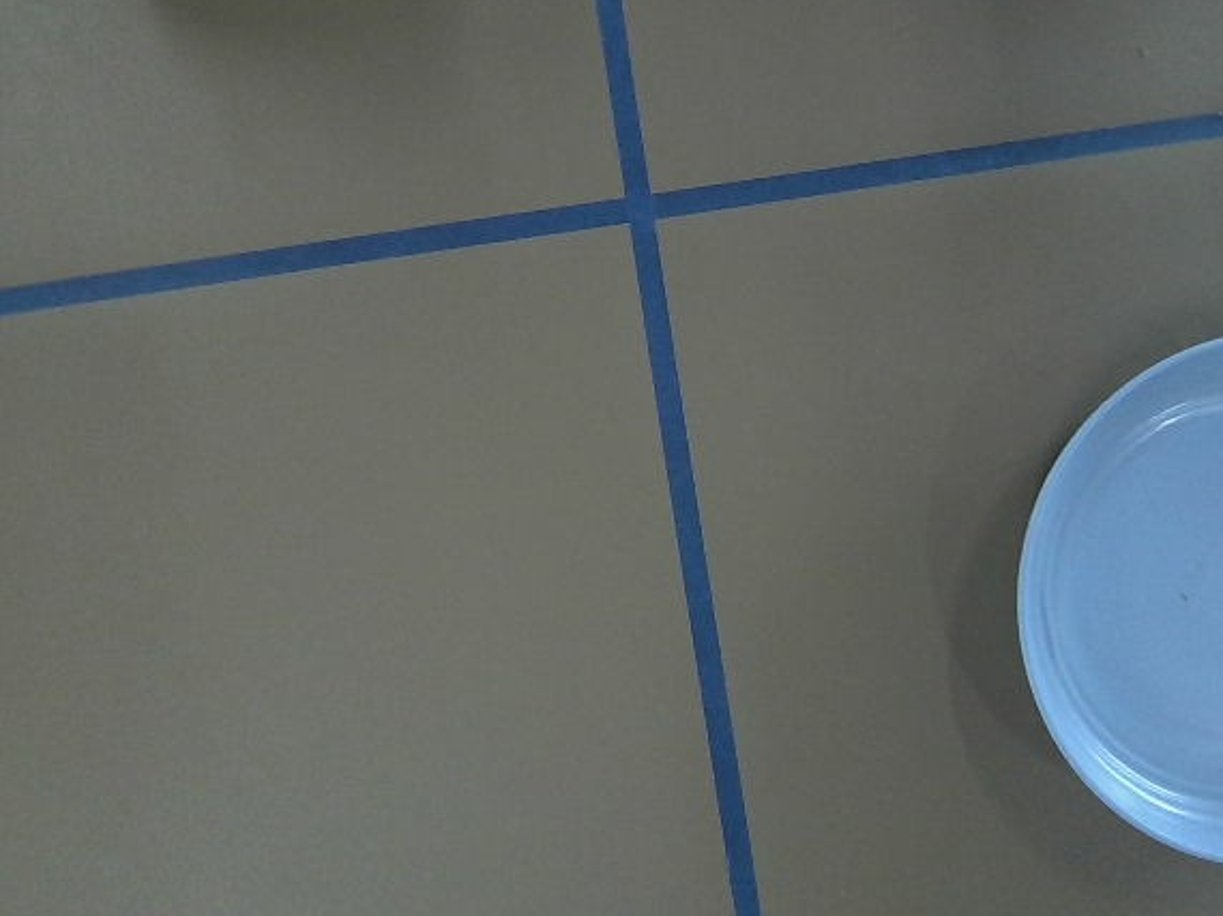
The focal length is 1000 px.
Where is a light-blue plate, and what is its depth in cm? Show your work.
Position in the image: (1213, 595)
Opposite edges: (1195, 346), (1195, 854)
Apparent size = 854 − 346 = 508 px
Real size ≈ 19.4 cm
Depth = focal length × real size / apparent size = 1000 × 19.4 / 508 = 38.2 cm
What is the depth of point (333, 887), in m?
0.385
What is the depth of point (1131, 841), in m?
0.403
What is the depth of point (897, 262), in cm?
39.1
